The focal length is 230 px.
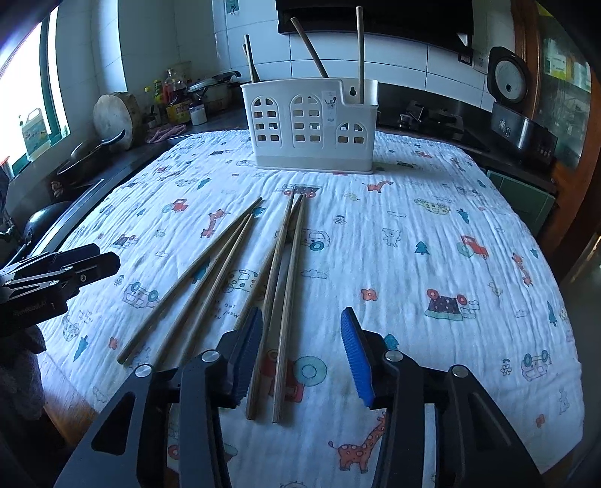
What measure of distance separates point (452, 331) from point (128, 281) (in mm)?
309

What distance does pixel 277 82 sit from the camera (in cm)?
24.5

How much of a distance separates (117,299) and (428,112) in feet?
3.313

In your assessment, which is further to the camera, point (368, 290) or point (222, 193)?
point (222, 193)

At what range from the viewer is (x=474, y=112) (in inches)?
28.96

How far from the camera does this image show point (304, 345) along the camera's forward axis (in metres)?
0.151

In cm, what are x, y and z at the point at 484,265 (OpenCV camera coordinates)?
(19.3, 1.0, 18.5)

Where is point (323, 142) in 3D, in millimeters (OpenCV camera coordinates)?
(35, -160, 300)

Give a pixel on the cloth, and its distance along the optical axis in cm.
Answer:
(412,233), 22.3 cm

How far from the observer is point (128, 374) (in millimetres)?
130

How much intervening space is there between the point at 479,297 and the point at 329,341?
145 millimetres

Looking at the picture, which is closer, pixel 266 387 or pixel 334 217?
pixel 266 387

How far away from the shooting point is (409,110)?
760 mm

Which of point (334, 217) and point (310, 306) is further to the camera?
point (334, 217)

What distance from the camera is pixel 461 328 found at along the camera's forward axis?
0.144 metres

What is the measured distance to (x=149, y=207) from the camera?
30.2cm

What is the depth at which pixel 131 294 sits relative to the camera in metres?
0.187

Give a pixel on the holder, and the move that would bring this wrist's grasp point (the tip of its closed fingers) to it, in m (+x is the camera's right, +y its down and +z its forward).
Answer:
[312,128], offset (0.017, -0.214, 0.159)

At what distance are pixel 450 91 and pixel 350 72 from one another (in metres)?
0.509
